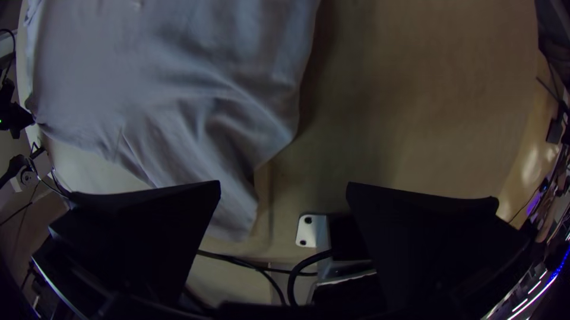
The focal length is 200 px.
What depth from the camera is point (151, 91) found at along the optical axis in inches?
5.66

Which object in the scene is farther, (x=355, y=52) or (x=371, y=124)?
(x=371, y=124)

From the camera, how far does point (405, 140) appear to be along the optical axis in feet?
0.487

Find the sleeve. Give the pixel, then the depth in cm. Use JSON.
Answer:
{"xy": [232, 207], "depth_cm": 18.8}

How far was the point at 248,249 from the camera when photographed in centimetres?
22.5

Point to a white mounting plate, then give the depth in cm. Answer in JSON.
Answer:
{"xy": [309, 231], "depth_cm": 19.7}

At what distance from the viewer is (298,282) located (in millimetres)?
271

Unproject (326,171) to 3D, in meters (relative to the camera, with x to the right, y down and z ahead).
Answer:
(0.035, 0.030, 0.166)

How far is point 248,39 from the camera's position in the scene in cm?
11.2

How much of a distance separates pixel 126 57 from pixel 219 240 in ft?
0.761

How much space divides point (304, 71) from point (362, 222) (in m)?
0.101

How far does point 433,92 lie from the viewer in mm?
129

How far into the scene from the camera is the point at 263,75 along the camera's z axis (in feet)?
0.392

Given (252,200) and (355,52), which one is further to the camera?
(252,200)

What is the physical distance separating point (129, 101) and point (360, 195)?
0.666 feet

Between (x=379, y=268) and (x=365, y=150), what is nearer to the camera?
(x=379, y=268)

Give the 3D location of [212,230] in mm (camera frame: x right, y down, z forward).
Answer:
(-81, 108, 202)

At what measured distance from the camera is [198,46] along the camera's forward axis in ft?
0.389

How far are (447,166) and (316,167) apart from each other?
0.452ft
